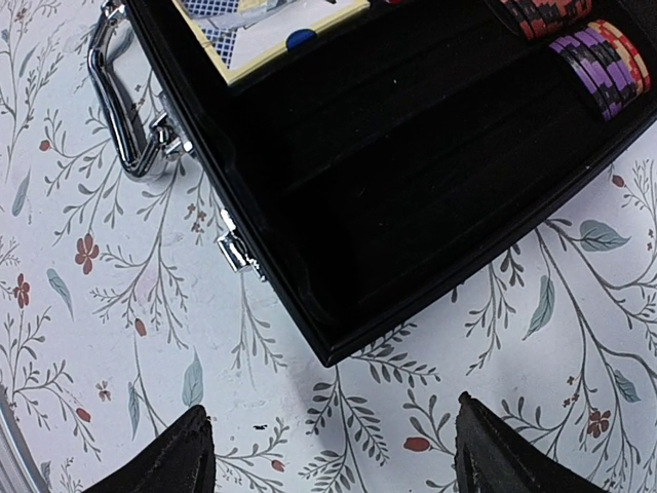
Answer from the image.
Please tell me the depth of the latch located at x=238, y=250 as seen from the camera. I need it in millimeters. around 108 mm
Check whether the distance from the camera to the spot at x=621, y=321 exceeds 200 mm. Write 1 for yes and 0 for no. 0
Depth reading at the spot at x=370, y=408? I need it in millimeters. around 130 mm
